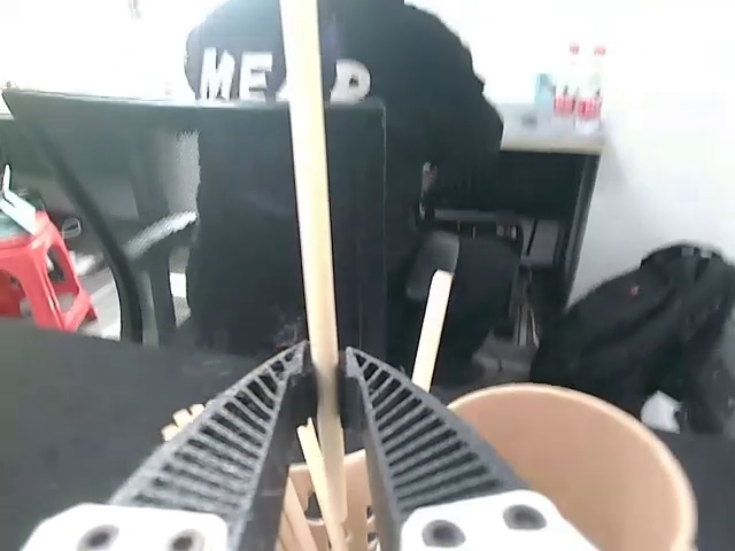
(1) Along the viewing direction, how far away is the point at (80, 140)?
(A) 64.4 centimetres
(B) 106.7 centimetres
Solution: (A)
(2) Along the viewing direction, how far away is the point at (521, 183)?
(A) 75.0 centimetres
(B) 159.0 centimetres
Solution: (B)
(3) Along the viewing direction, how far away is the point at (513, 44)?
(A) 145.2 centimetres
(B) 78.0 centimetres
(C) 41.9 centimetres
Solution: (A)
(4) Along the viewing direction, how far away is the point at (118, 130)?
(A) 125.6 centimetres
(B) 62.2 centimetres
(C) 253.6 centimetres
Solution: (B)
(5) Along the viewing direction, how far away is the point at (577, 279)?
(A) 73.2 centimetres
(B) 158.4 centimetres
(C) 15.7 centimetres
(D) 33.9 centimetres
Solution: (B)
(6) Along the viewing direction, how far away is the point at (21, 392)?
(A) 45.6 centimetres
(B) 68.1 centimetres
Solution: (A)
